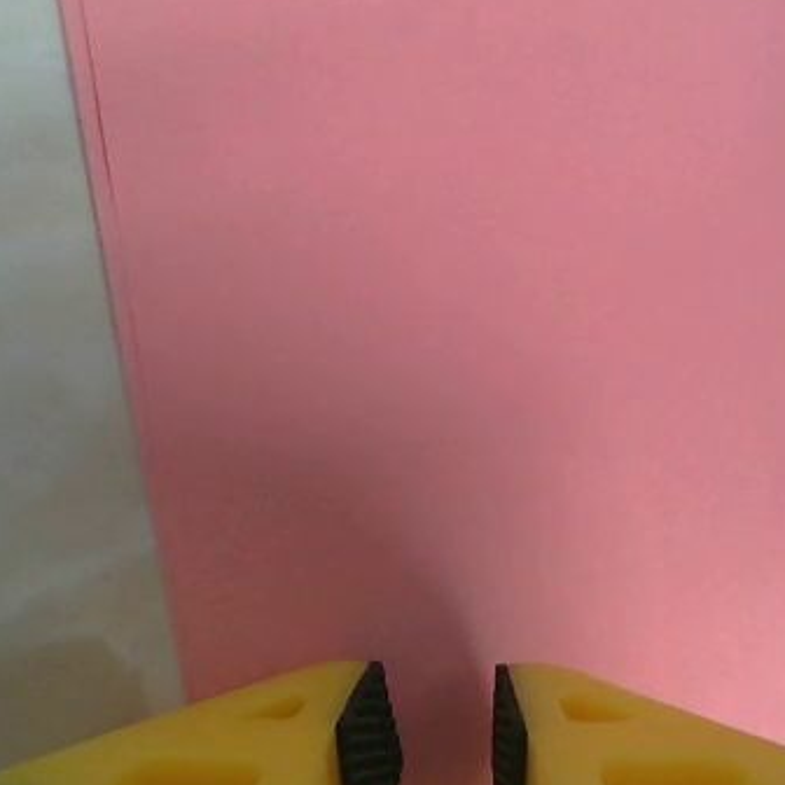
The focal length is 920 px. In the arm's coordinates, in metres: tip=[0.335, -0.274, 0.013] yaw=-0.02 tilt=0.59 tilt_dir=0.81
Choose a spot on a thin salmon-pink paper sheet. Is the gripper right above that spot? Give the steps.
Thin salmon-pink paper sheet: pixel (510, 122)
Going straight down, the gripper lands at: (424, 699)
Error right in the image ~ 0.008 m
Error up in the image ~ 0.060 m
Image right, in the arm's axes = (cos(yaw), sin(yaw)) = (cos(-0.02), sin(-0.02)) = (1.000, -0.020)
Image up, in the arm's axes = (-sin(yaw), cos(yaw)) = (0.020, 1.000)
Move = error right * image right + error up * image up = 0.008 * (1.000, -0.020) + 0.060 * (0.020, 1.000) = (0.009, 0.060) m
Goal = tip + move = (0.335, -0.274) + (0.009, 0.060) = (0.344, -0.214) m
Length of the move = sqrt(0.009**2 + 0.060**2) = 0.061 m
Lined up (within 0.02 m)? 0.061 >= 0.02, so no
